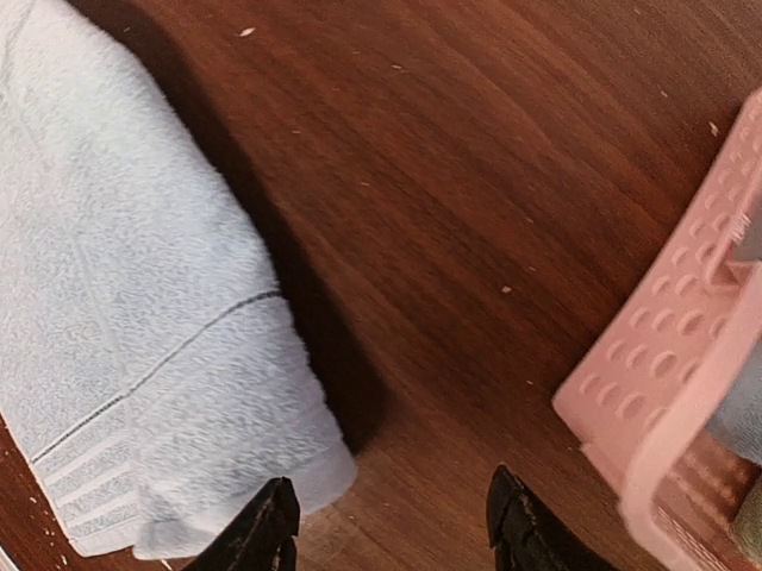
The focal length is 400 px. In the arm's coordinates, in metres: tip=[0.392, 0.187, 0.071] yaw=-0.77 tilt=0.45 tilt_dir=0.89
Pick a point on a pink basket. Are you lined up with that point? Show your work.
Pink basket: pixel (667, 394)
Spot straight below the gripper: (399, 428)
Gap right in the picture ≈ 0.068 m
Gap up in the picture ≈ 0.026 m
Picture right, in the arm's axes = (cos(yaw), sin(yaw)) = (cos(-0.77), sin(-0.77)) = (0.718, -0.696)
Picture up, in the arm's axes = (-sin(yaw), cos(yaw)) = (0.696, 0.718)
Move = gap right × picture right + gap up × picture up = 0.068 × (0.718, -0.696) + 0.026 × (0.696, 0.718) = (0.067, -0.029) m
Target = tip + move = (0.392, 0.187) + (0.067, -0.029) = (0.459, 0.158) m
Length of the move = √(0.067² + (-0.029)²) = 0.073 m
Lined up (within 0.02 m)? 0.073 ≥ 0.02, so no
